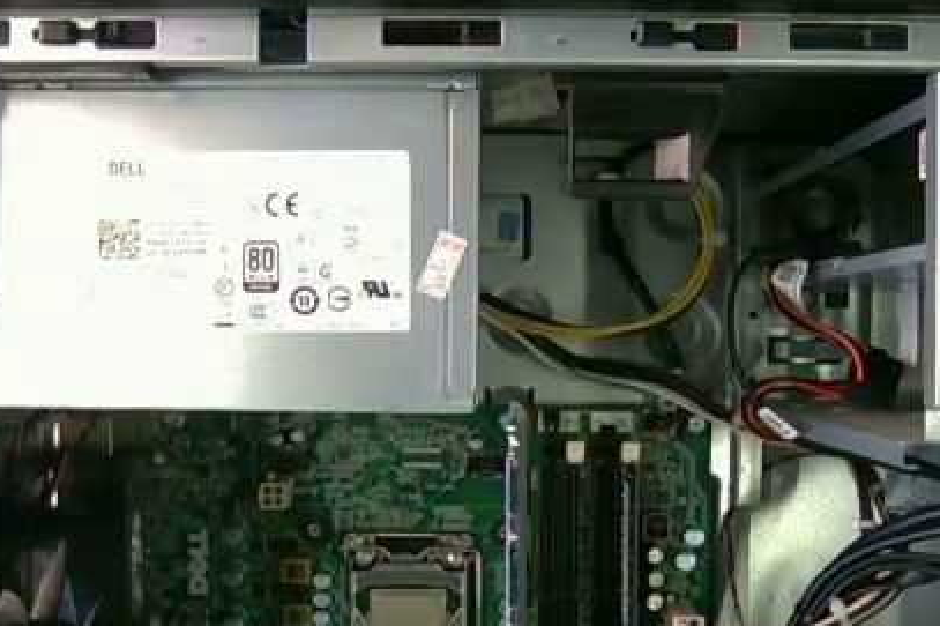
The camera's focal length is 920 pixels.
Question: Any idea how wide the white label @ (x=257, y=243) is?
Answer: It measures about 0.041 m.

Question: Give me a length estimate for the white label @ (x=257, y=243).
Answer: Roughly 0.094 m at its longest.

Question: What's the spatial distance between the white label @ (x=257, y=243) and the smaller sticker @ (x=442, y=266)?
Answer: ~0.044 m

